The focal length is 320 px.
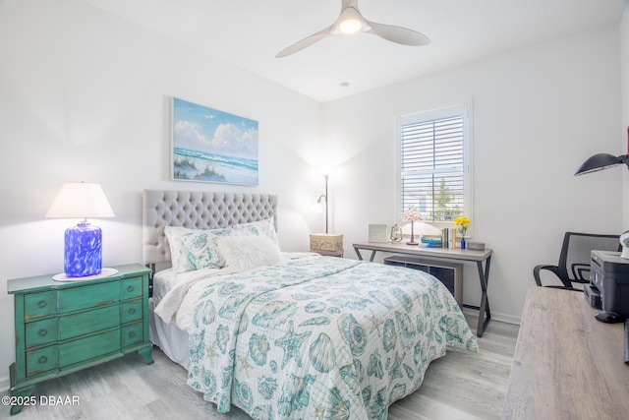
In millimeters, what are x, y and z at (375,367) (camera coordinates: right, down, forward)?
(322, 825, 1656)

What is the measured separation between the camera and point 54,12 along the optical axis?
2.36 metres

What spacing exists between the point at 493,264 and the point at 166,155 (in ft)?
11.7

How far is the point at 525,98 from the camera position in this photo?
126 inches

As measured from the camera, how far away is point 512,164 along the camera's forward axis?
3.29m

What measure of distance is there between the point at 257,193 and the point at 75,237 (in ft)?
6.35

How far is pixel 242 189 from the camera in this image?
3686 millimetres

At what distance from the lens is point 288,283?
217 cm

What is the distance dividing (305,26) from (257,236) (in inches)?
76.2

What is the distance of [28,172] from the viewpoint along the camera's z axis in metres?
2.25

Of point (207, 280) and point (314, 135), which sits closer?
point (207, 280)

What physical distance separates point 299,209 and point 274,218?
60cm

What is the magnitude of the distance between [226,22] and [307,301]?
8.02 ft

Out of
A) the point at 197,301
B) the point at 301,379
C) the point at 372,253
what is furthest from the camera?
the point at 372,253

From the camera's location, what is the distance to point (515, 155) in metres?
3.27

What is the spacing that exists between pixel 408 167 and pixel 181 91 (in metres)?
2.76

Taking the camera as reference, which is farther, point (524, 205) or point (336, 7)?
point (524, 205)

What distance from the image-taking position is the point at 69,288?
2090 millimetres

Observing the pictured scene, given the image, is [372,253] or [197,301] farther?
[372,253]

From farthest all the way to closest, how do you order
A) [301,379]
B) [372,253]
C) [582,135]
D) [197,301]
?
[372,253] → [582,135] → [197,301] → [301,379]

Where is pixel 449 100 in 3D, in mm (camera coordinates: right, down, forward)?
(1572, -1269, 3674)

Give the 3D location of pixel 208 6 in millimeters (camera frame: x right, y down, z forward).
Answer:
(-842, -1620, 2516)

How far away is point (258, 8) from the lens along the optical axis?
8.29ft
